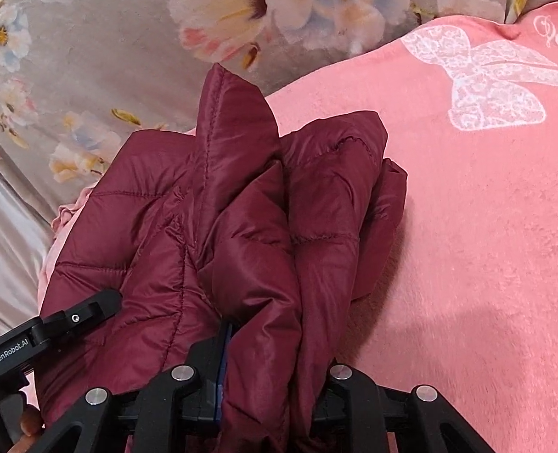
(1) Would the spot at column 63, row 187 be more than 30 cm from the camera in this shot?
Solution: yes
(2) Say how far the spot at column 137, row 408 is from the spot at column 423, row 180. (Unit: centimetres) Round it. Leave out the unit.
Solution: 22
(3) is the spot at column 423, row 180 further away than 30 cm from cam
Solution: no
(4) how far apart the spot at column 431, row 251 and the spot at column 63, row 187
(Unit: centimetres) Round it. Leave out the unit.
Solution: 87
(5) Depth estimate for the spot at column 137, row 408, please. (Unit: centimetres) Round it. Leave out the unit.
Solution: 6
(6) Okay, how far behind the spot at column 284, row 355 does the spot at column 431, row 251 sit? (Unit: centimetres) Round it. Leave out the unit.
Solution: 9
